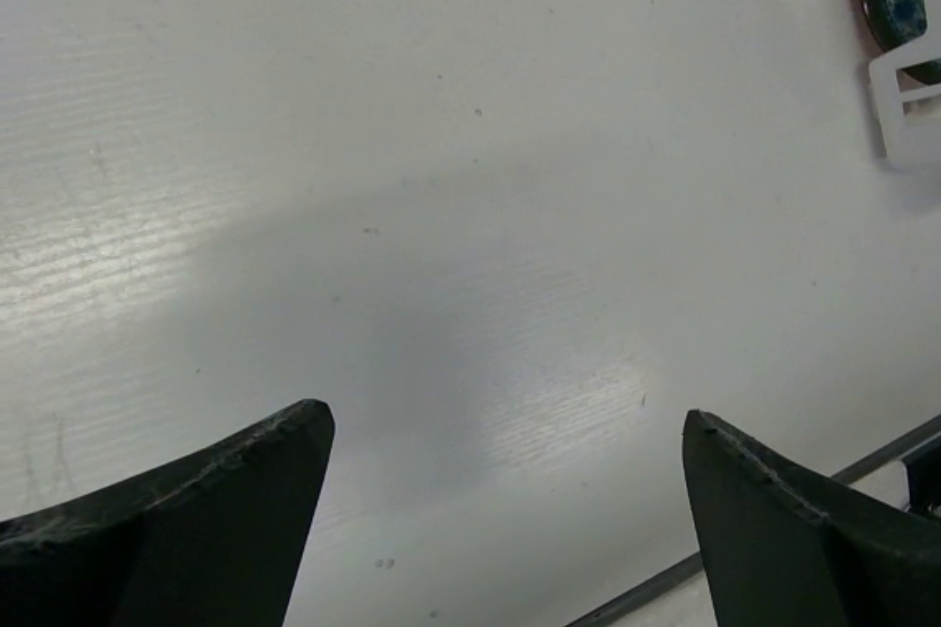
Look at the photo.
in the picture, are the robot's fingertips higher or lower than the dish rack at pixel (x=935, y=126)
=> Lower.
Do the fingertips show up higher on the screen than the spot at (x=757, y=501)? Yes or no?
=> Yes.
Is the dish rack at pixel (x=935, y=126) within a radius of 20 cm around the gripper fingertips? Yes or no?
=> No.
